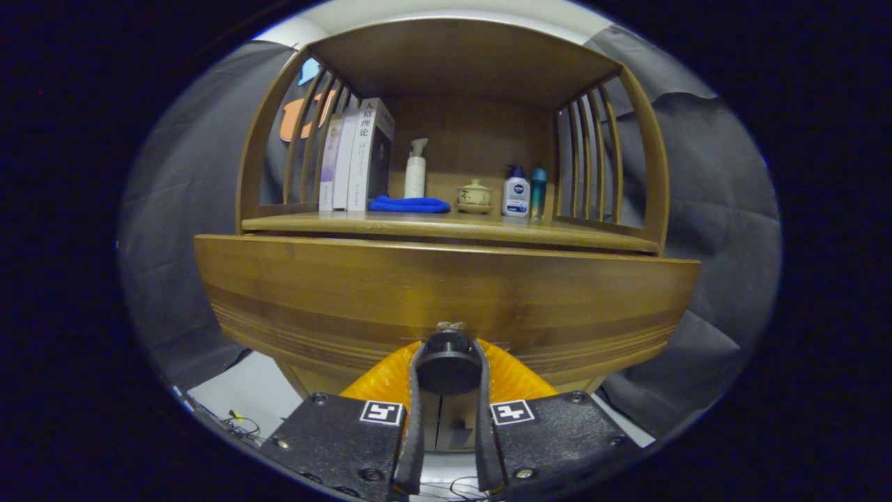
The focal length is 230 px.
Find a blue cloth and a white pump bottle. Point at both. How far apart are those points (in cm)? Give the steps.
Blue cloth: at (422, 204), depth ~ 39.9 cm
White pump bottle: at (416, 162), depth ~ 46.0 cm
Difference in the image plane ~ 13.3 cm
Depth difference = 46.0 - 39.9 = 6.1 cm
Total distance = sqrt(difference in the image plane**2 + depth difference**2) = sqrt(13.3**2 + 6.1**2) = 14.6 cm
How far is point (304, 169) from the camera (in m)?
0.316
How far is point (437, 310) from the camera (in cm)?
14.4
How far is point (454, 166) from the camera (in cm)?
52.0
